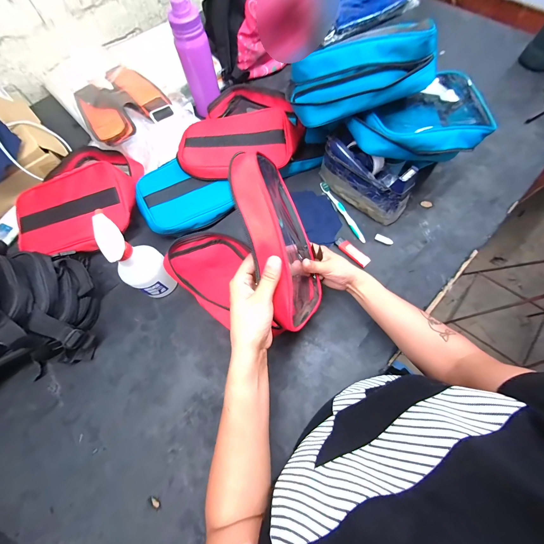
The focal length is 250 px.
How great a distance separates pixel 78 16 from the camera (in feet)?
2.42

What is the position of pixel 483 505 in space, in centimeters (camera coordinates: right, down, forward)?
(13.1, 14.5, 15.2)

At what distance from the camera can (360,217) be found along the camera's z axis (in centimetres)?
55.5

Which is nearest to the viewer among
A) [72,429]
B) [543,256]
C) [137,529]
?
[137,529]

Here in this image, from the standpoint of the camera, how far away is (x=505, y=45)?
28.77 inches

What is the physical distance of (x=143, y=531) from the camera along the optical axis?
0.37 metres

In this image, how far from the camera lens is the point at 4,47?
69.1cm

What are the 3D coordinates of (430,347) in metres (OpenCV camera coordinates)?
(0.234, 0.111, 0.361)

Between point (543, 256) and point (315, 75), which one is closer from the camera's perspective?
point (315, 75)

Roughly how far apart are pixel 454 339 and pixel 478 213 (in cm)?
35.0

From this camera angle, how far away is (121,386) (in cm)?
45.1

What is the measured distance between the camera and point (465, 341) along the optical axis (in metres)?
0.35

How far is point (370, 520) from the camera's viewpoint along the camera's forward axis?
17.0 centimetres

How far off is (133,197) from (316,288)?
1.439 feet

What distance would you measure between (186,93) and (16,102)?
0.43 metres

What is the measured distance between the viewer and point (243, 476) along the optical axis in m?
0.27

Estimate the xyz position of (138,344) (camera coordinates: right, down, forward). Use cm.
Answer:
(-26.4, 14.3, 48.5)

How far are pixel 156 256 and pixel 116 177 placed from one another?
0.689ft

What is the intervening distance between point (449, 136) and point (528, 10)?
56.78 inches

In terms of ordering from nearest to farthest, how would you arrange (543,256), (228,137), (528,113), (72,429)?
(72,429)
(228,137)
(528,113)
(543,256)

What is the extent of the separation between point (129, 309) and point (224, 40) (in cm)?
72.9

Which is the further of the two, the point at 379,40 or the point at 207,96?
the point at 207,96

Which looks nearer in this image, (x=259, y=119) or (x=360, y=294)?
(x=360, y=294)
